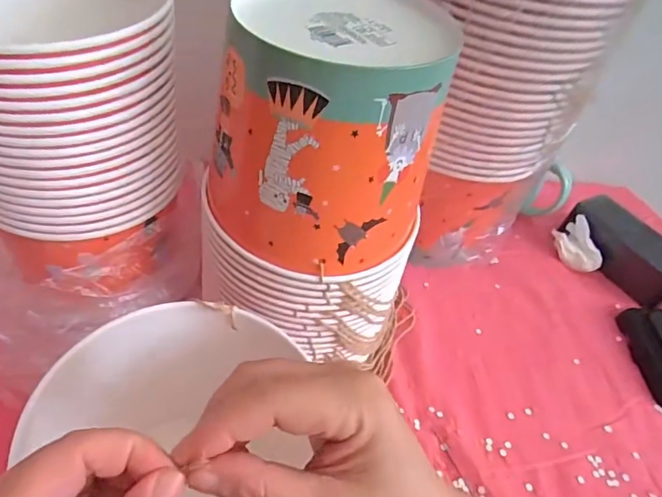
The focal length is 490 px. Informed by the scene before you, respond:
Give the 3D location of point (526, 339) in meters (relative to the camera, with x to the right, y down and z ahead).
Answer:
(0.188, 0.088, 0.510)

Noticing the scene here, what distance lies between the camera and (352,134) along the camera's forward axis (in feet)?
0.833

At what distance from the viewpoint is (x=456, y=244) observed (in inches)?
20.92

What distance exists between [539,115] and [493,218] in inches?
4.93

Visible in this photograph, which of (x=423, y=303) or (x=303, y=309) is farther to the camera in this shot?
(x=423, y=303)

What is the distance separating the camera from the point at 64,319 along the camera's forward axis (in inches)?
14.33

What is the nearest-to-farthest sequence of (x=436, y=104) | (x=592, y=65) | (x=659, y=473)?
(x=436, y=104), (x=592, y=65), (x=659, y=473)

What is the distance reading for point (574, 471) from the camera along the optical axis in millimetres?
427

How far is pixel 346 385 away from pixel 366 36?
19.6 centimetres

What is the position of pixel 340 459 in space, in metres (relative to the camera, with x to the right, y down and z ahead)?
(0.003, 0.078, 0.188)

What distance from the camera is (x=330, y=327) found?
352 mm

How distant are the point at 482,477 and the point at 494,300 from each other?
18.9cm

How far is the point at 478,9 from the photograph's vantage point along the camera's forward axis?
1.131 feet

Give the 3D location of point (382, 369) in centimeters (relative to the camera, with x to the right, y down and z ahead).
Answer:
(4.4, 10.7, 45.0)

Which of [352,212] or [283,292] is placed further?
[283,292]

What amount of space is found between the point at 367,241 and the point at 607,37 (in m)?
0.245

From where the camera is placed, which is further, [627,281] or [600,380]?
[627,281]

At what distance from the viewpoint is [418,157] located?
0.292 m

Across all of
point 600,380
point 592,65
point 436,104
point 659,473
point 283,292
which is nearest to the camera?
point 436,104

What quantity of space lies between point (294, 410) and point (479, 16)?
0.973 ft

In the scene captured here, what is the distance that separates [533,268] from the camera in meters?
0.578

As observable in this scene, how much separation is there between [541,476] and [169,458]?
34.1 cm

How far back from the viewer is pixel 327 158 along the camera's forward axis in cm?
26.1
